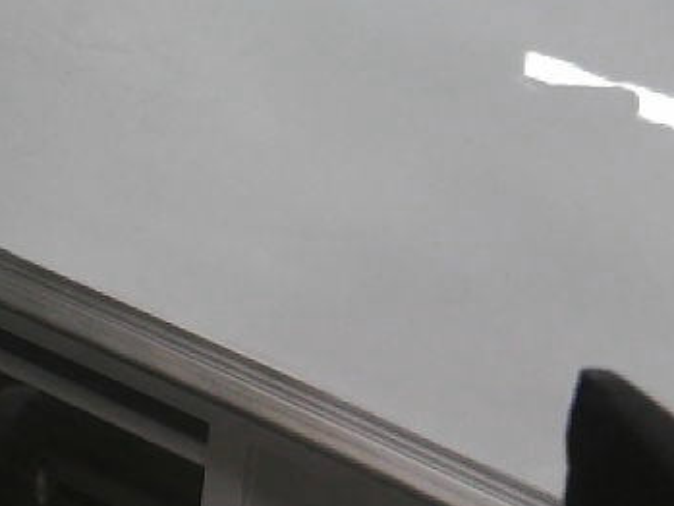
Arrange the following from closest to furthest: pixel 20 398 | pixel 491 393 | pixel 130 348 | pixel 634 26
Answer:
pixel 20 398
pixel 634 26
pixel 491 393
pixel 130 348

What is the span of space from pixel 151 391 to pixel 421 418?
11.7 cm

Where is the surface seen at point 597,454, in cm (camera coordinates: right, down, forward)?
(2.9, 2.2, 10.9)

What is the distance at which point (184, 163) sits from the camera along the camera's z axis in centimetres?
33.9

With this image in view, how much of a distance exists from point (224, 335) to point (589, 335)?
127mm

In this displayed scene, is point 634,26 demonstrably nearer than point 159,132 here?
Yes

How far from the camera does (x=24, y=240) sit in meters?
0.363

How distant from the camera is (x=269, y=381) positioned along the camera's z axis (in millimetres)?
342

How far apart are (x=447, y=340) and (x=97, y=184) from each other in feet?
0.462

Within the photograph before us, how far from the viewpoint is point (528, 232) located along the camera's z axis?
0.308 metres

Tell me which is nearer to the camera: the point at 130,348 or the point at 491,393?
the point at 491,393

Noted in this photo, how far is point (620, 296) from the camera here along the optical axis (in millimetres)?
303

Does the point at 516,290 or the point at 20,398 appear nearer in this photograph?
the point at 20,398

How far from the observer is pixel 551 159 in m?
0.302

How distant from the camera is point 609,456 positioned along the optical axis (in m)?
0.105

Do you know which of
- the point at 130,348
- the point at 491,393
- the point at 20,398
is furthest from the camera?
the point at 130,348

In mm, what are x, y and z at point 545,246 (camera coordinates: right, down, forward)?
(67, -2, 307)

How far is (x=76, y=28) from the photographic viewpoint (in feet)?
1.124

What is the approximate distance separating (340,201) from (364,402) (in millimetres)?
71

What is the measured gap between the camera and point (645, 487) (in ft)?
0.317

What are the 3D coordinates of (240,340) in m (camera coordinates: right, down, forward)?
(-0.035, 0.032, 0.344)

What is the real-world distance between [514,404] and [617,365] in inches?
1.39

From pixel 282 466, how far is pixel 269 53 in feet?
0.630
